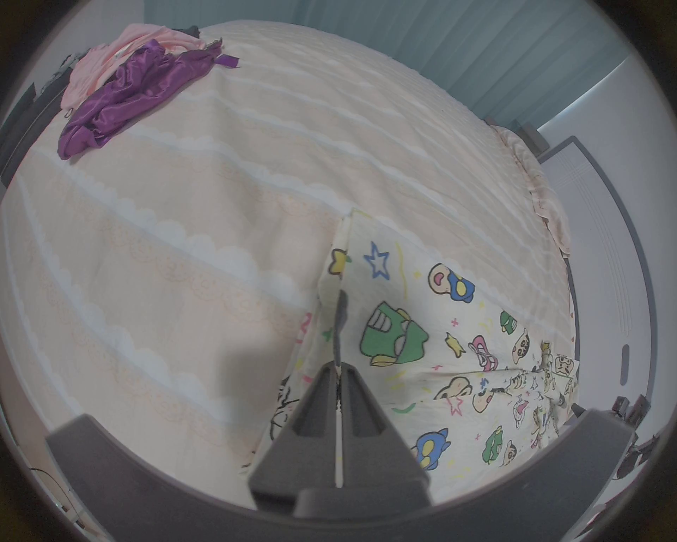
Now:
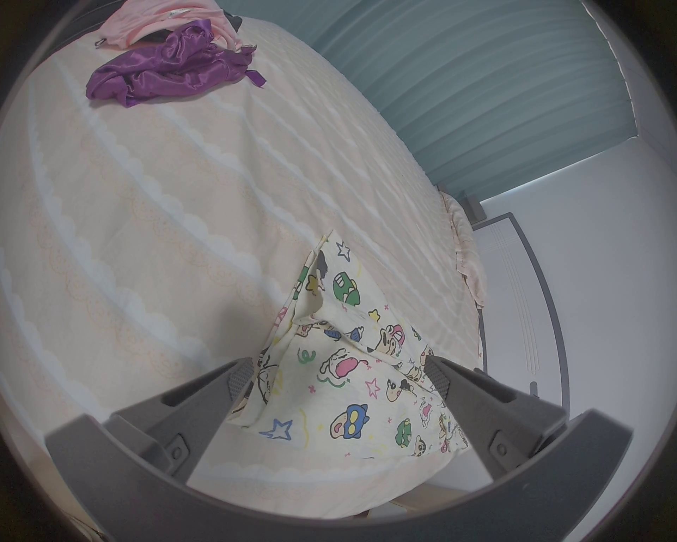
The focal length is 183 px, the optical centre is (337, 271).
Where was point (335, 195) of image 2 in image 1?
[360, 141]
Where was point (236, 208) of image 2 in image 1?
[217, 193]
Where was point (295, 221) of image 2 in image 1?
[305, 185]
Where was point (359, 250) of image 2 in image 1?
[412, 204]
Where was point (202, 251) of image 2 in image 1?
[181, 261]
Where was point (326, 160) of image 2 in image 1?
[336, 107]
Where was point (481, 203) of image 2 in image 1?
[539, 131]
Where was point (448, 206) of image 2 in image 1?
[505, 139]
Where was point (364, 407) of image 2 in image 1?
[443, 432]
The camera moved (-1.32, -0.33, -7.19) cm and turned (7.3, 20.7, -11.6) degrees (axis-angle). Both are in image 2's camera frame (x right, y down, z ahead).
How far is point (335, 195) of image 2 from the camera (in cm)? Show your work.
Same point in image 1: (360, 141)
Lens distortion: too large to triangulate
Depth by eye ≈ 26.8 cm
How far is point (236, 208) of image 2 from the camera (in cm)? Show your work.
Same point in image 1: (217, 193)
Lens distortion: too large to triangulate
Depth by eye ≈ 15.3 cm
